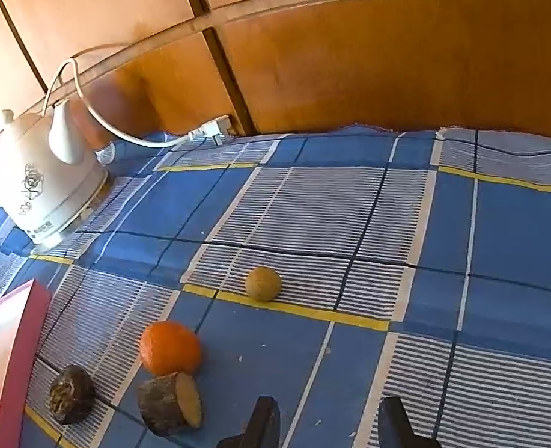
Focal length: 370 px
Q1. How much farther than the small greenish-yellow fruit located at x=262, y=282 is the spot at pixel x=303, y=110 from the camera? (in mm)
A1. 175 mm

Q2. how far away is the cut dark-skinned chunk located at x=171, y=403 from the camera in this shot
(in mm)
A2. 181 mm

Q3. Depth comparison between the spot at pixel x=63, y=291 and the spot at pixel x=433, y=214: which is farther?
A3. The spot at pixel x=63, y=291

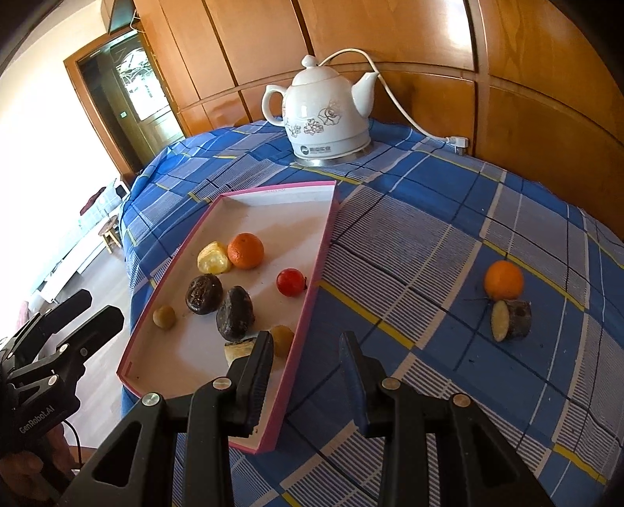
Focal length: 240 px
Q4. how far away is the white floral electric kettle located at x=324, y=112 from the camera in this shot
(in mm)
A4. 332 mm

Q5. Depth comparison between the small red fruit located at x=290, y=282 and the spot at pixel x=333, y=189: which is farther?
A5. The spot at pixel x=333, y=189

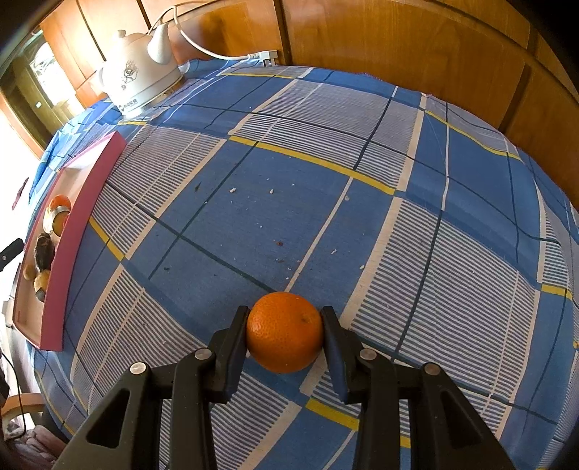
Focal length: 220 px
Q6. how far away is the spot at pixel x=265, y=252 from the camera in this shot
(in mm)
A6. 146 mm

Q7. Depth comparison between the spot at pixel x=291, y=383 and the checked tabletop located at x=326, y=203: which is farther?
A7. The checked tabletop located at x=326, y=203

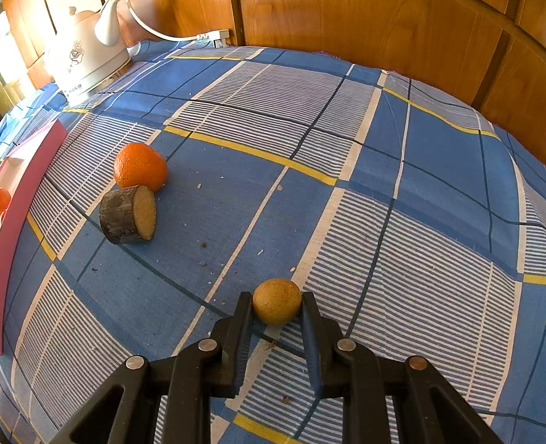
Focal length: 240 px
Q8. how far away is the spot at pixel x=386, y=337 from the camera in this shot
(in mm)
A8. 108 mm

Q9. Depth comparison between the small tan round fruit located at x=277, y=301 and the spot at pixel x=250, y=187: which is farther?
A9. The spot at pixel x=250, y=187

